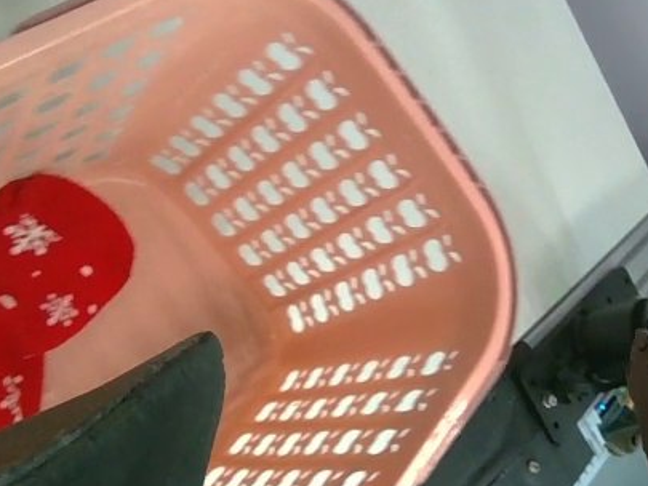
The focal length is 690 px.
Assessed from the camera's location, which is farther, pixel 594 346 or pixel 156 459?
pixel 594 346

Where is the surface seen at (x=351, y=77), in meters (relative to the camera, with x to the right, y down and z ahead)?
(0.013, -0.070, 0.296)

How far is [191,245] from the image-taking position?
1.350 ft

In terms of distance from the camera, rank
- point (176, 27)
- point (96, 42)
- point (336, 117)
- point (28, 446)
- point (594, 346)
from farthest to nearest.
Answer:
point (594, 346)
point (336, 117)
point (176, 27)
point (96, 42)
point (28, 446)

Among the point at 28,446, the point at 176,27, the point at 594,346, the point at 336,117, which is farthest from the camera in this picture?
the point at 594,346

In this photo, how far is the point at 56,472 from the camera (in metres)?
0.088

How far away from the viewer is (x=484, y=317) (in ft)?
0.969

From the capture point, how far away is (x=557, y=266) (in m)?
0.600

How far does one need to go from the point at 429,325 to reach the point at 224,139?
139mm

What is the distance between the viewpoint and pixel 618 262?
0.648 metres

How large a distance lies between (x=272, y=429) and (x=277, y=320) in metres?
0.074

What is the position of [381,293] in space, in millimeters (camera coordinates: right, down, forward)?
(31, 26, 352)

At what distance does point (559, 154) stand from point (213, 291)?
1.285 ft

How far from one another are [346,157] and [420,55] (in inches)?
11.24

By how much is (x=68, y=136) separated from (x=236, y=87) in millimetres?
75

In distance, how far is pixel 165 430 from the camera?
12.0cm

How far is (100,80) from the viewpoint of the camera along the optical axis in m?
0.283

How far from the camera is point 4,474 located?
8.1 centimetres

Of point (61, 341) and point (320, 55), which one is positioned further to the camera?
point (61, 341)

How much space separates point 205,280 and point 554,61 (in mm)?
462

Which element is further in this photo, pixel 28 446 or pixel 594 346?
pixel 594 346

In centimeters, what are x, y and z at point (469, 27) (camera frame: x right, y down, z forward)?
(13.4, -19.7, 62.1)

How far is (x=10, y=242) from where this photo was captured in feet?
1.064
